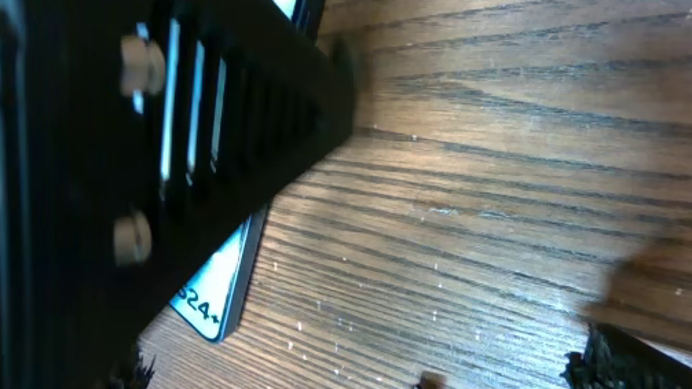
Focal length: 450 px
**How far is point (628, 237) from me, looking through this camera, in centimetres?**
~9.5 cm

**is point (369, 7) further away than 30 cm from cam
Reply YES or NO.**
NO

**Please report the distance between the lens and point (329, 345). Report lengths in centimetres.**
~15.4 cm

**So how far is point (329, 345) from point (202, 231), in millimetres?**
~99 mm

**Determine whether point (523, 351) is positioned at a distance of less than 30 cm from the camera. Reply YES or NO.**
YES

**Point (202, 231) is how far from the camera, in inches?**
~2.7 in

